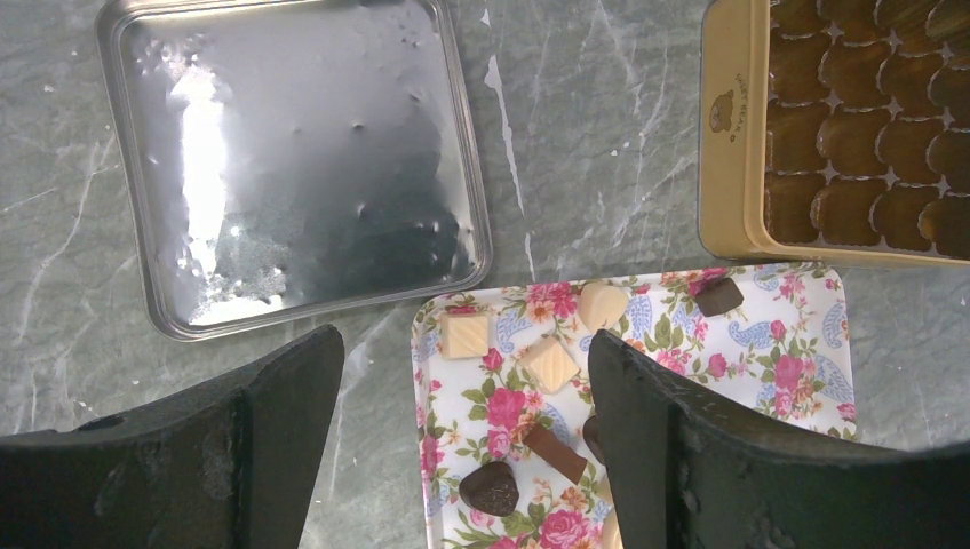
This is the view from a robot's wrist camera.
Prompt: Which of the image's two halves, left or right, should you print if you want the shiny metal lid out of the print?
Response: Right

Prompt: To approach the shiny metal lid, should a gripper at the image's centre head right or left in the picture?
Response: Left

